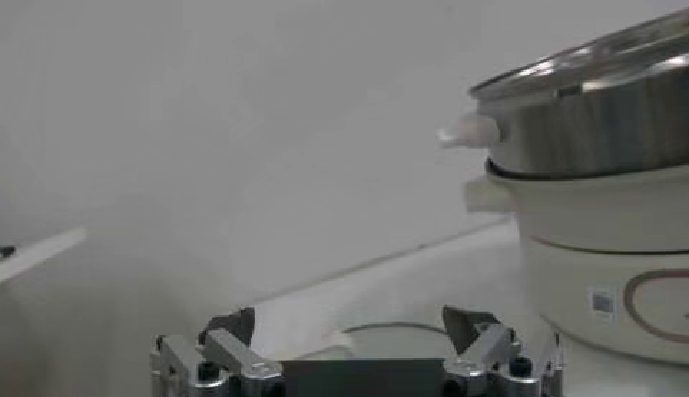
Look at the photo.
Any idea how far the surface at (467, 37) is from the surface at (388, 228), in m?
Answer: 0.295 metres
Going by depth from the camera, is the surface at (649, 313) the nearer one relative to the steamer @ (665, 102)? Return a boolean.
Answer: false
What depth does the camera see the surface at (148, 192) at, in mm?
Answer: 711 millimetres
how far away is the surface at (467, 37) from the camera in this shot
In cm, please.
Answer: 66.8 centimetres
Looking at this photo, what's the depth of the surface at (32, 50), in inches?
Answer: 26.3 inches
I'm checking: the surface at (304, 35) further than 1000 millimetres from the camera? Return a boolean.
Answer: false
